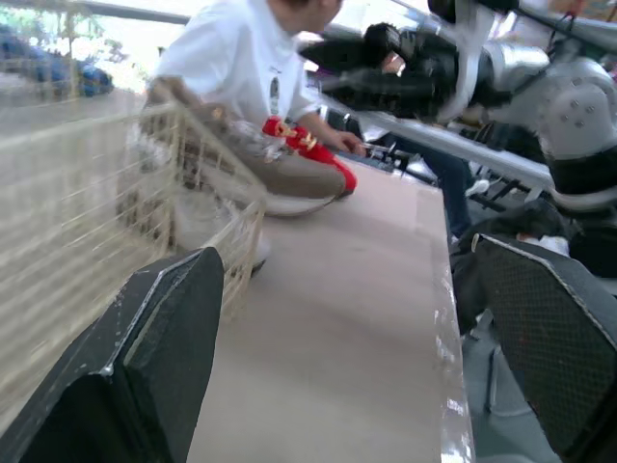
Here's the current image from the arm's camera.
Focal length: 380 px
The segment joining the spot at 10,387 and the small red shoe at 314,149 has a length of 43.4 cm.
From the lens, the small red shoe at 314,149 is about 55.0 cm away.
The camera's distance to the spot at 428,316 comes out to 34.9 cm.
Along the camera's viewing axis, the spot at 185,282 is 7.4 cm out.
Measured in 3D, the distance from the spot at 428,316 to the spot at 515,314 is 28.3 cm.
